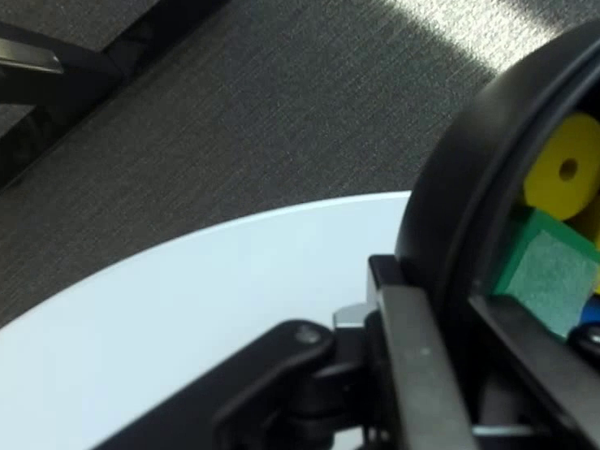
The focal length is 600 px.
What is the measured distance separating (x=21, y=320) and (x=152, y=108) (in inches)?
32.42

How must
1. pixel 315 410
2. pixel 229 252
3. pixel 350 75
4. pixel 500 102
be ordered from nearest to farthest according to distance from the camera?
pixel 315 410
pixel 500 102
pixel 229 252
pixel 350 75

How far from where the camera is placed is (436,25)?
1.092m

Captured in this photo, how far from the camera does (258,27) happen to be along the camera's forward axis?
1.095m

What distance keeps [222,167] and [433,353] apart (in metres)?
1.067

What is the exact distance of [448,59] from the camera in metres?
1.103

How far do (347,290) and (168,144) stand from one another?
857 mm

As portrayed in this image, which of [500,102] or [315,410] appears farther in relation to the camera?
[500,102]

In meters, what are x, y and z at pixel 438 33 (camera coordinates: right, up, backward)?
(0.257, 0.355, -1.094)

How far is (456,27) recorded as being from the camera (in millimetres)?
1092

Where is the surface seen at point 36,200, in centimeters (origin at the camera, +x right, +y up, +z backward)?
(-51.4, 4.9, -116.9)

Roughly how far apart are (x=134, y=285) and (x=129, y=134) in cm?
84.2

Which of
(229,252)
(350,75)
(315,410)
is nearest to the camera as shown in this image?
(315,410)

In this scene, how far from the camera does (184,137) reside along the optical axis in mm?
1140

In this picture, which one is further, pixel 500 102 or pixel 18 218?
pixel 18 218

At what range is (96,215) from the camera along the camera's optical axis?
3.848 ft

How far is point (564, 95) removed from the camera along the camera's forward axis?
13.0 cm

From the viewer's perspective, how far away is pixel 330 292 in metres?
0.357

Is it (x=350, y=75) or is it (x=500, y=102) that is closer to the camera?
(x=500, y=102)

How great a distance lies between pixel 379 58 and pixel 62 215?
684 mm

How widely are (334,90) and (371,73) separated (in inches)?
2.95

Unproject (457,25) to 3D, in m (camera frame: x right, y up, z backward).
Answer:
(0.291, 0.369, -1.091)

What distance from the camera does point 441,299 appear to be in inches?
5.16
